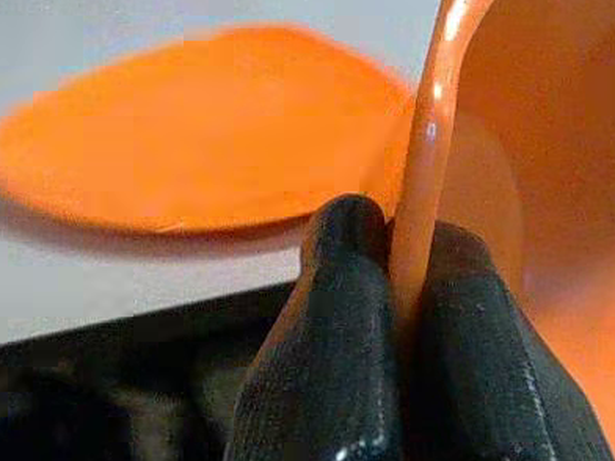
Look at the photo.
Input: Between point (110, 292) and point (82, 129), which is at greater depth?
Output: Point (82, 129).
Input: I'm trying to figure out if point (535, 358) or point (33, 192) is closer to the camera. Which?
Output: Point (535, 358).
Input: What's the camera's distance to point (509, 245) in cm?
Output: About 18.5 cm.
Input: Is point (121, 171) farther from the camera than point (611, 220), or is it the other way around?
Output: Point (121, 171).
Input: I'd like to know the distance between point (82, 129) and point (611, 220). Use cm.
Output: About 26.0 cm.
